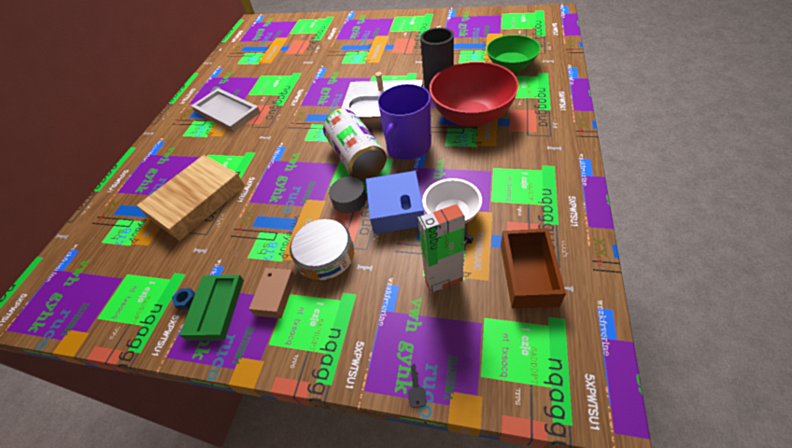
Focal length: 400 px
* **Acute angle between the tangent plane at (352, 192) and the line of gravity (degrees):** 90
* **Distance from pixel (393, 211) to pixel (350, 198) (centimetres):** 7.8
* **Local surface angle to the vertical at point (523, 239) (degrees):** 0
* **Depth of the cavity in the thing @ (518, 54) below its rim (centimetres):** 2.8
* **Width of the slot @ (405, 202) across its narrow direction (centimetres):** 1.4
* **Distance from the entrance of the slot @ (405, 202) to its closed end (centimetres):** 1.5
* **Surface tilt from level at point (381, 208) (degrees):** 0
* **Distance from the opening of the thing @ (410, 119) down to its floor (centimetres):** 8.8
